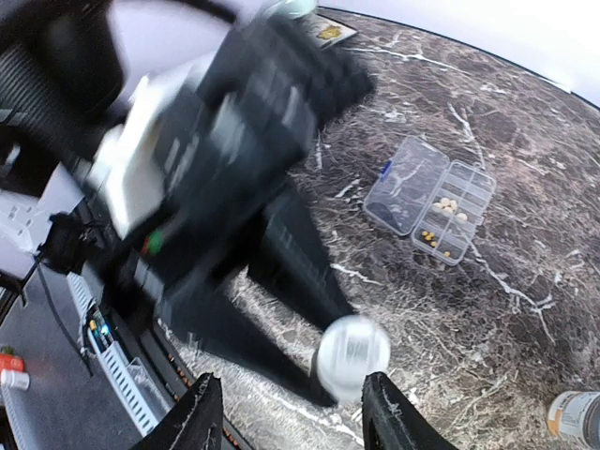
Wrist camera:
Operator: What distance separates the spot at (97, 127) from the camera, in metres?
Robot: About 0.119 metres from the camera.
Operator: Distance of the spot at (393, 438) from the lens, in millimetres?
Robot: 65 millimetres, roughly.
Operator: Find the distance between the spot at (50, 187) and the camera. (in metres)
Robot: The camera is 0.554 metres from the spot at (50, 187).
